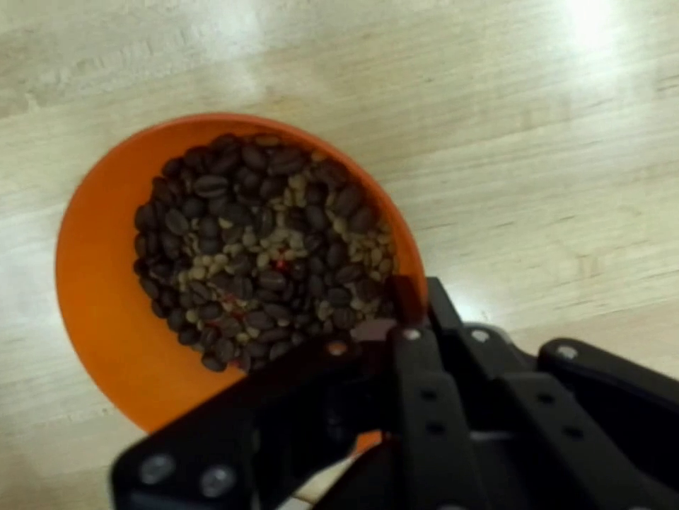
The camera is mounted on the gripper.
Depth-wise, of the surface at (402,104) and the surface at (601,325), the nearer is the surface at (402,104).
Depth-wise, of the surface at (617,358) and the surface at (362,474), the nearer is the surface at (362,474).
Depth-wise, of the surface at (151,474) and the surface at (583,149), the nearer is the surface at (151,474).
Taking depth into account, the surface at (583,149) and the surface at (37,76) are 20.1 centimetres apart.
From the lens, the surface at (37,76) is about 18.4 centimetres away.
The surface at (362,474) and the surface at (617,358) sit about 7.0 centimetres from each other.
